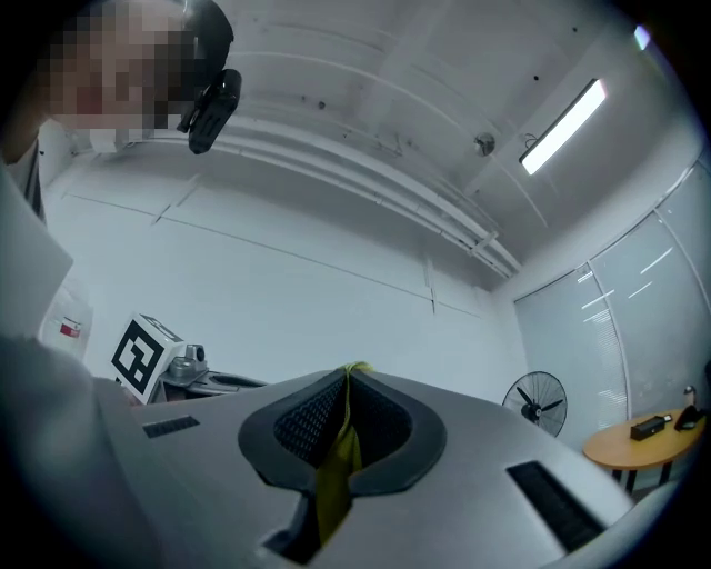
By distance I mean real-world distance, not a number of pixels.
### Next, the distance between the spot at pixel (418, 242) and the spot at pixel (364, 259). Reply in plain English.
Going straight from the spot at pixel (418, 242) to the spot at pixel (364, 259) covers 0.82 m.

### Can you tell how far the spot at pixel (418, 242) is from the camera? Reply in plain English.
The z-distance from the camera to the spot at pixel (418, 242) is 1.81 m.

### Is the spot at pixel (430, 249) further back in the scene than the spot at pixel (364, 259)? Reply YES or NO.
YES

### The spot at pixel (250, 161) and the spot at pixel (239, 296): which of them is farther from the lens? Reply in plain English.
Between the spot at pixel (239, 296) and the spot at pixel (250, 161), the one that lies farther from the camera is the spot at pixel (250, 161).

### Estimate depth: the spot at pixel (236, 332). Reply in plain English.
Along the camera's viewing axis, the spot at pixel (236, 332) is 0.76 m out.

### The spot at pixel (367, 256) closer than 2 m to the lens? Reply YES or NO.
YES

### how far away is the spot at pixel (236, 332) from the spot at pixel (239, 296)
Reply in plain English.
The real-world distance between the spot at pixel (239, 296) and the spot at pixel (236, 332) is approximately 0.21 m.

